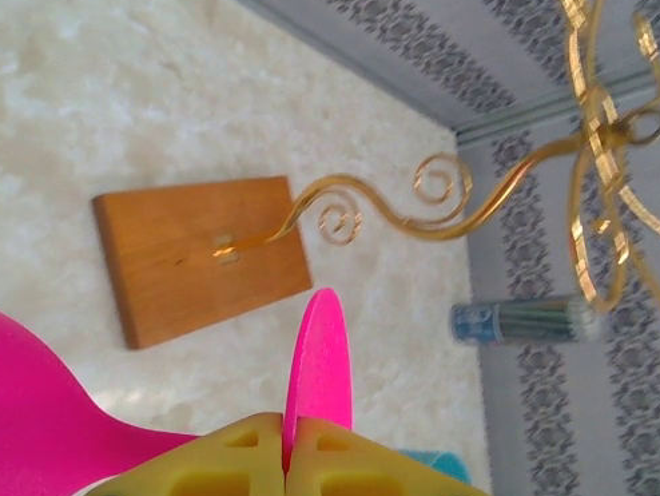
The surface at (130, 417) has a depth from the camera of 0.383 m.
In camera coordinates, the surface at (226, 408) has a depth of 0.456 m.
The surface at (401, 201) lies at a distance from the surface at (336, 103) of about 0.174 m.
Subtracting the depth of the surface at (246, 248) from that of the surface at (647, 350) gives 0.350 m.
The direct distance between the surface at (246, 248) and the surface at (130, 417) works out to 0.163 m.
